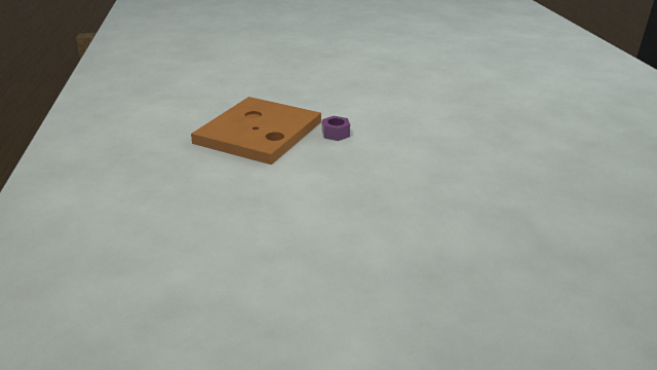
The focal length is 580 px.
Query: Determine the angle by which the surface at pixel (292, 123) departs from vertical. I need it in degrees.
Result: ~90°
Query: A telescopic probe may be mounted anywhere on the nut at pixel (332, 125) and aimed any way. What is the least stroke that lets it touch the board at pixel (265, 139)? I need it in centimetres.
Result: ~1.0 centimeters
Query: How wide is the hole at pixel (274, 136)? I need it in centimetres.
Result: ~1.8 centimeters
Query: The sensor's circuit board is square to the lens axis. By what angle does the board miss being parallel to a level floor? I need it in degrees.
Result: ~59°
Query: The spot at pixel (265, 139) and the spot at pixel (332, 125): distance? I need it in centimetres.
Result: ~6.7 centimeters
